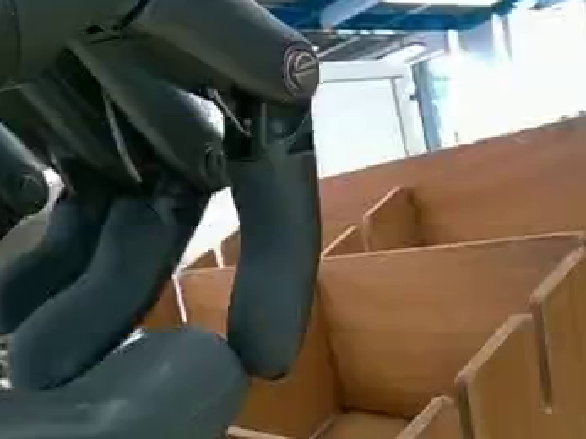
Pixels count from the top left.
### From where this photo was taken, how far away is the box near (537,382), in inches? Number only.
5.7

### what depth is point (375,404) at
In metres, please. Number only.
0.227

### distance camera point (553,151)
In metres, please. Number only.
0.218

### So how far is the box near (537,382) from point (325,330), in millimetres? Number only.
101

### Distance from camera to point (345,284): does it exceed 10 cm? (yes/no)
Yes

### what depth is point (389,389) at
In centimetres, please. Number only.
22.1

